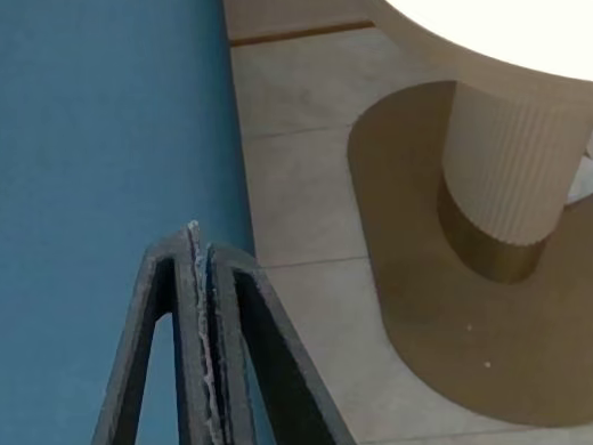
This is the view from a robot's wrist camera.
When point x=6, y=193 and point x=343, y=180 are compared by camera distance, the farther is point x=343, y=180.
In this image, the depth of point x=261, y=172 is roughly 1.40 m.
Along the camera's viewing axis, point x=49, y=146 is 0.77 m out.
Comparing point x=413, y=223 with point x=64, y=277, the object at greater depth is point x=413, y=223.
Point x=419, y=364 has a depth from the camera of 1.11 m.
